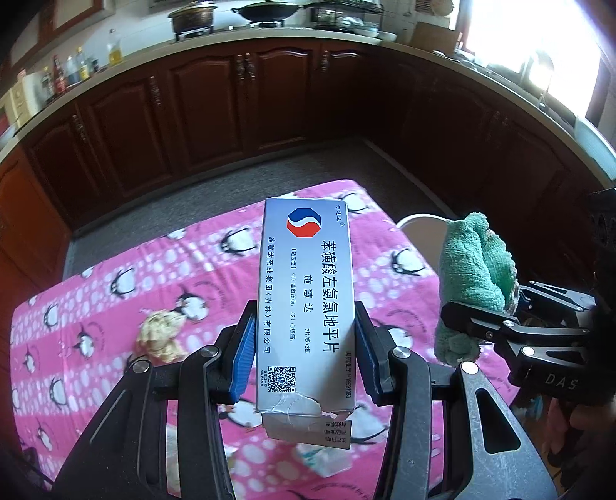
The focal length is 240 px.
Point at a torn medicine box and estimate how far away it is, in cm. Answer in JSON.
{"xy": [307, 313], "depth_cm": 10.5}
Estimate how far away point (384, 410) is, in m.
0.200
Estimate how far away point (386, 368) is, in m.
0.071
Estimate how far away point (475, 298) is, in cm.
11.9
